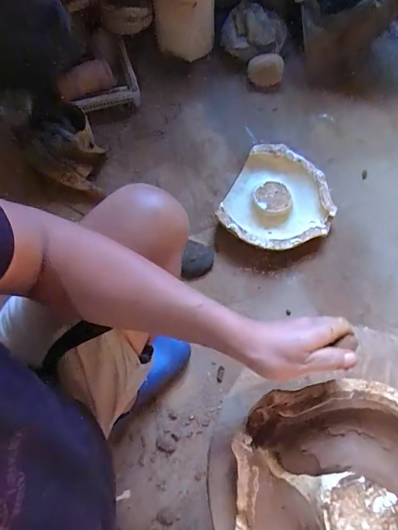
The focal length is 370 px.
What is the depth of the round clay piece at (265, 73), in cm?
117.1
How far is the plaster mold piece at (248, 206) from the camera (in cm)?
93.8
